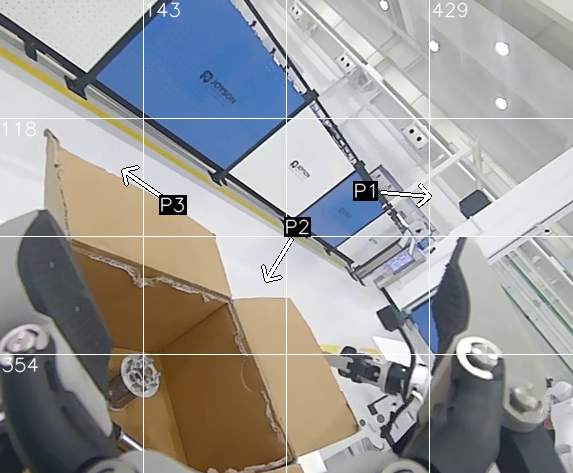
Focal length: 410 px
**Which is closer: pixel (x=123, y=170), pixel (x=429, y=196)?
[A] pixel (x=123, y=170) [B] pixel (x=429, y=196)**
[A]

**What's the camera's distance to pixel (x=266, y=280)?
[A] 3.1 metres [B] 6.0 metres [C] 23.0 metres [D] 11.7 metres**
[A]

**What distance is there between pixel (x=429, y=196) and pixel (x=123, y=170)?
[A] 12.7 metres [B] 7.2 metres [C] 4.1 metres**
[B]

